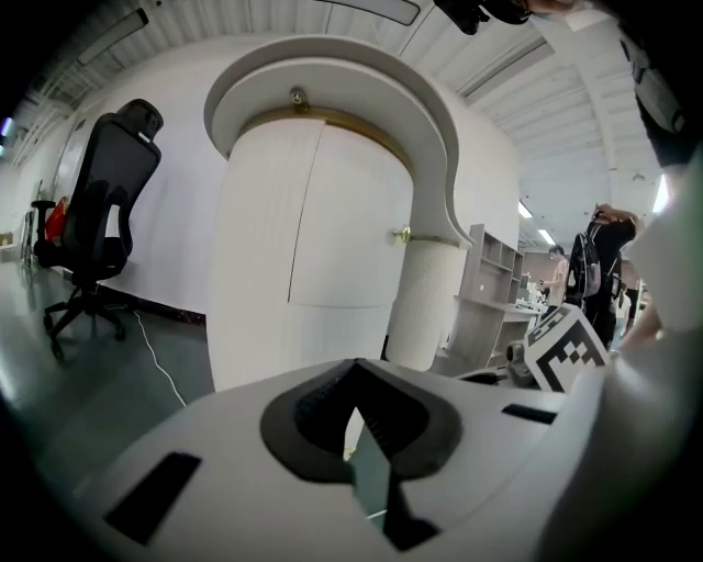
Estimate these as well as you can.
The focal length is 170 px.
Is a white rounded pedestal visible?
Yes.

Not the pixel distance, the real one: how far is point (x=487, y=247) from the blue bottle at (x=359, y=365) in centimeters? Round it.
There isn't a blue bottle in this view.

